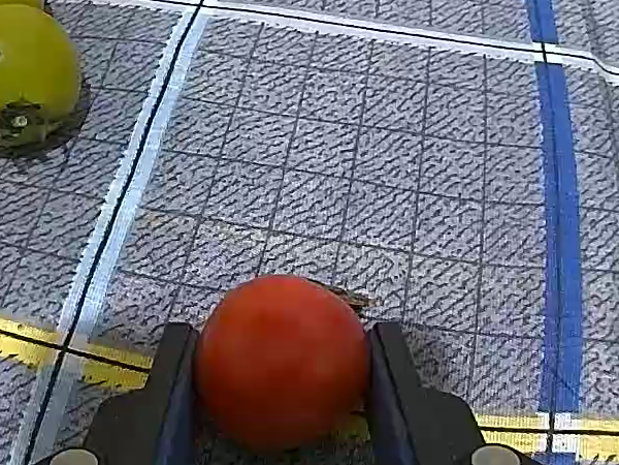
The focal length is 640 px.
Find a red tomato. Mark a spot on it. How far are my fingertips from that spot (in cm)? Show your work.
Where the fingertips would meet: at (283, 357), depth ≈ 12.9 cm
Red tomato: at (281, 368), depth ≈ 10.2 cm
Forward = object depth - fingertip depth = 10.2 - 12.9 = -2.7 cm
Right of the fingertips ≈ -0.1 cm
Down from the fingertips ≈ -0.6 cm
Distance = sqrt(forward^2 + right^2 + down^2) = sqrt((-2.7)^2 + (-0.1)^2 + (-0.6)^2) = 2.8 cm
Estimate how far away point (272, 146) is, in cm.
15.7
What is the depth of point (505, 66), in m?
0.172
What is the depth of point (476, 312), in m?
0.132
